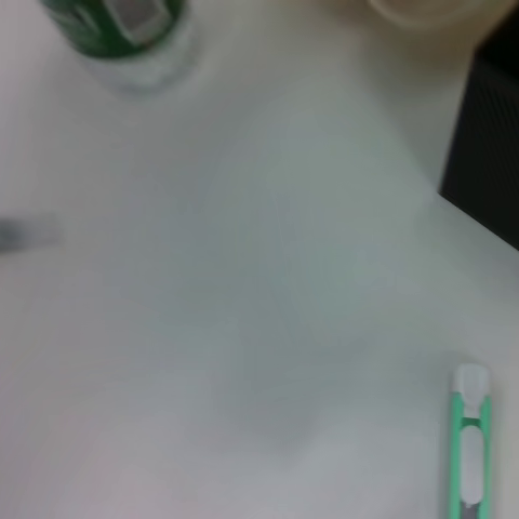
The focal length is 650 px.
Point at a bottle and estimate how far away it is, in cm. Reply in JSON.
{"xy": [137, 43], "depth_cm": 28.7}
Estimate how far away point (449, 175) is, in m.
0.273
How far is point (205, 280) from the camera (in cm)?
29.2
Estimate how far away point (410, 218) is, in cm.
29.6
